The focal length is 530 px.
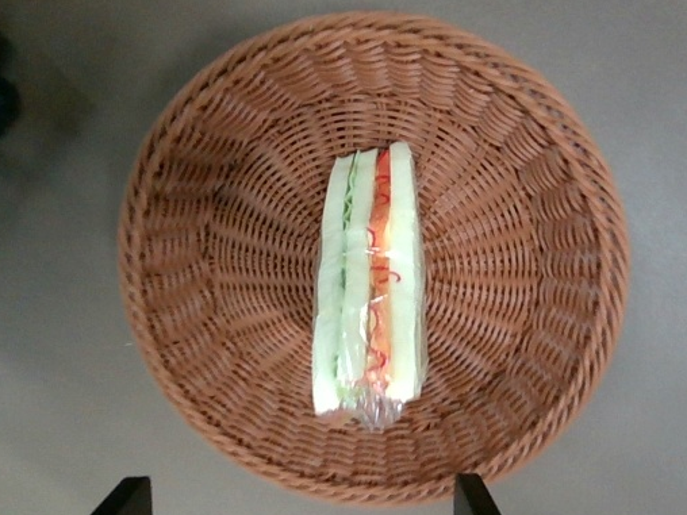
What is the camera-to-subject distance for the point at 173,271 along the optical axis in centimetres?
33.2

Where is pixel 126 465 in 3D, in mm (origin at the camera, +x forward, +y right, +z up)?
(416, -170, -164)

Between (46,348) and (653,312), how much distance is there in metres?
0.431

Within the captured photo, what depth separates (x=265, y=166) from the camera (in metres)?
0.328

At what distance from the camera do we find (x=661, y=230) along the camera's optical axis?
1.028 ft

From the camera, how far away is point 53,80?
356mm

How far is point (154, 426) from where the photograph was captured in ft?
1.324

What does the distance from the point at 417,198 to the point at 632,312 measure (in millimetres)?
165

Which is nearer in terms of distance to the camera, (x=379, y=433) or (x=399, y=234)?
(x=399, y=234)

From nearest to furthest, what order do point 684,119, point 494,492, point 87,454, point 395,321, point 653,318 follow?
point 395,321
point 684,119
point 653,318
point 494,492
point 87,454

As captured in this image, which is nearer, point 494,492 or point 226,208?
point 226,208

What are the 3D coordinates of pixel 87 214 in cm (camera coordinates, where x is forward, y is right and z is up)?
(37.3, -17.5, 2.9)

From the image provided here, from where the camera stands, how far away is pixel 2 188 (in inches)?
14.93

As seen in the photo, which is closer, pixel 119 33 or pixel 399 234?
pixel 399 234

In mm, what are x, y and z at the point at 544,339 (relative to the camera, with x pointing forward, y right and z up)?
(319, 126, -52)

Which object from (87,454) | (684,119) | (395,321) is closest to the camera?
(395,321)

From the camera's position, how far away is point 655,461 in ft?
1.133

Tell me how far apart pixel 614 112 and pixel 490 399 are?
19.3cm

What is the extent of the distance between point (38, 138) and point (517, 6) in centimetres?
31.7

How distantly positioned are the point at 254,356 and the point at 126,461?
0.153 meters

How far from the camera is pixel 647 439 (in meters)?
0.343

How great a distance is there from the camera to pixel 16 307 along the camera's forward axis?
39.9 cm

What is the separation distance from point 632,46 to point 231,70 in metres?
0.225
